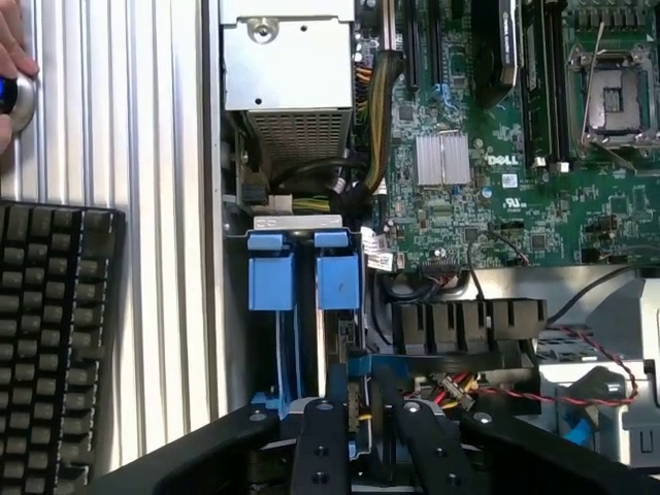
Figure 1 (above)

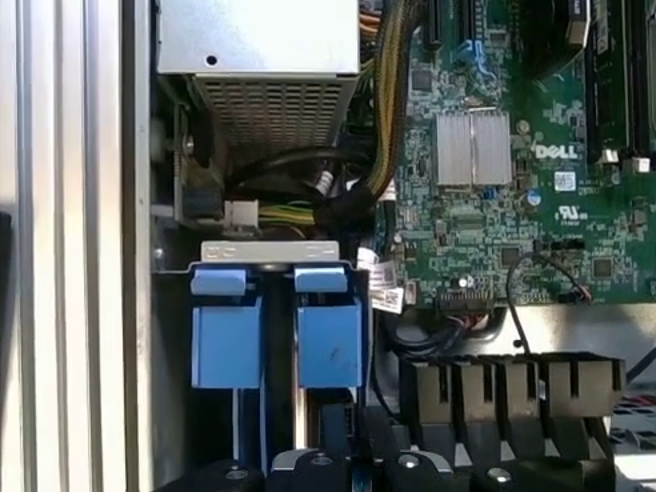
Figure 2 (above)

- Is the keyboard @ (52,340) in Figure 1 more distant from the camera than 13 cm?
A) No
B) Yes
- B
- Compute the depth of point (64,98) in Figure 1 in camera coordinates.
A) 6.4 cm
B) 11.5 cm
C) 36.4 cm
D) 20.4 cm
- C
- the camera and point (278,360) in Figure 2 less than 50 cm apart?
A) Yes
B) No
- A
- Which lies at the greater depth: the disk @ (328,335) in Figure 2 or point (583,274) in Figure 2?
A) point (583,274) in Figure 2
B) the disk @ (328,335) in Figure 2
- A
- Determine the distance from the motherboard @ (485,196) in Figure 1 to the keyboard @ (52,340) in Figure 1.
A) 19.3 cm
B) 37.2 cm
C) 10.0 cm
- B
